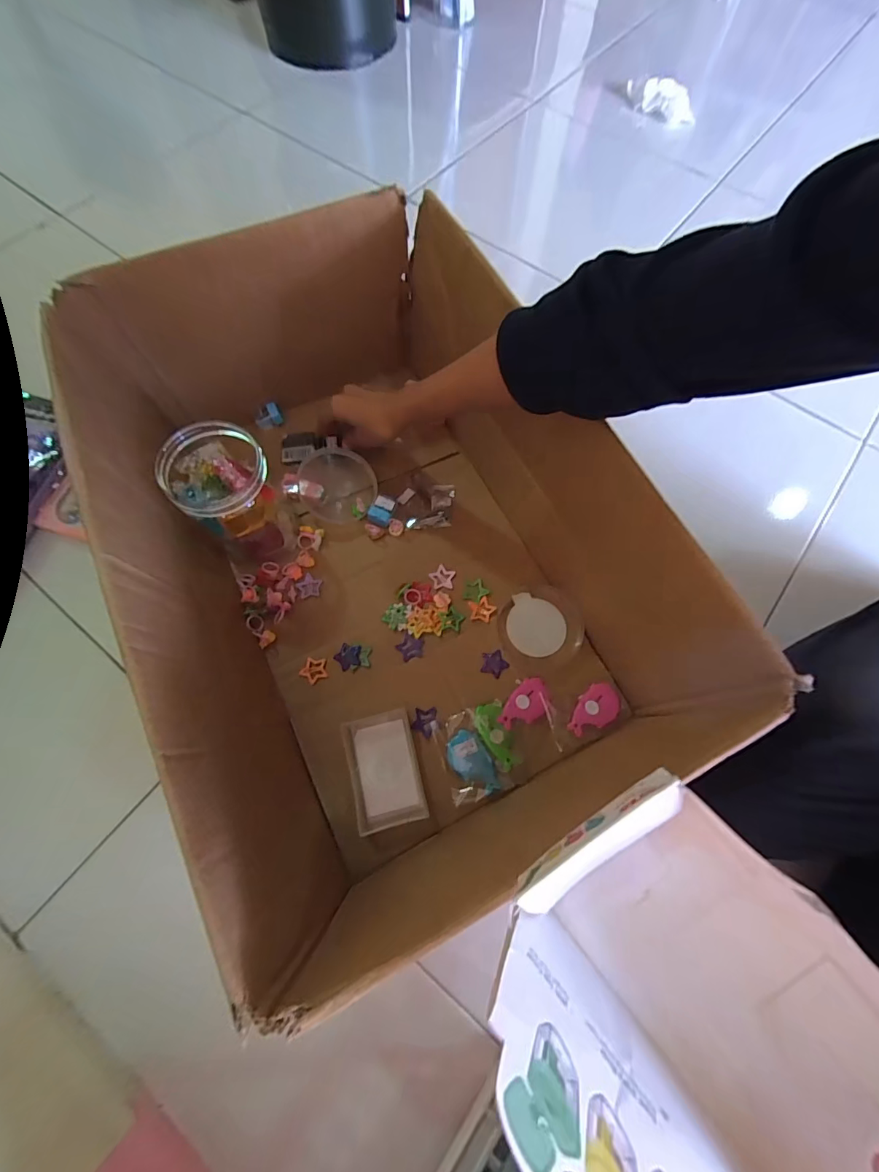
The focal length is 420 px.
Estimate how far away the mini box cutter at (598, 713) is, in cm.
42.4
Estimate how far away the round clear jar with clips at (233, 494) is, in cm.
42.7
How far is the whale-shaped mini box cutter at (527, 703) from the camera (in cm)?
42.3
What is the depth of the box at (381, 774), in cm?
40.2
